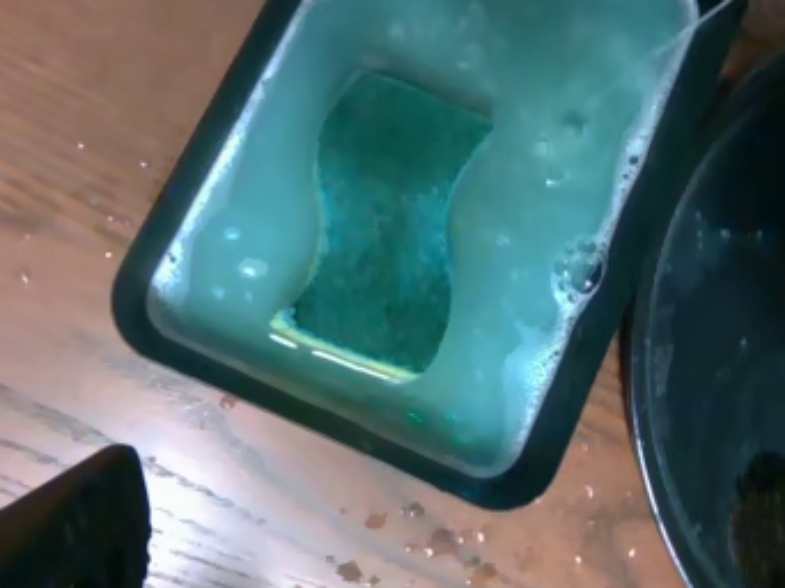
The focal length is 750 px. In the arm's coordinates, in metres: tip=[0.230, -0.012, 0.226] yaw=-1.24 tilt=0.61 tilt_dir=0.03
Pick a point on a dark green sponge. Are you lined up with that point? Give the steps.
Dark green sponge: pixel (398, 136)
Going straight down, the gripper lands at: (327, 371)
Offset right in the image ~ 0.027 m
Offset up in the image ~ 0.102 m
Image right, in the arm's axes = (cos(yaw), sin(yaw)) = (cos(-1.24), sin(-1.24)) = (0.325, -0.946)
Image up, in the arm's axes = (-sin(yaw), cos(yaw)) = (0.946, 0.325)
Move = offset right * image right + offset up * image up = 0.027 * (0.325, -0.946) + 0.102 * (0.946, 0.325) = (0.105, 0.008) m
New position = tip + move = (0.230, -0.012) + (0.105, 0.008) = (0.335, -0.004) m
Distance to move = sqrt(0.105**2 + 0.008**2) = 0.105 m
Lined up (within 0.02 m)? 0.105 >= 0.02, so no
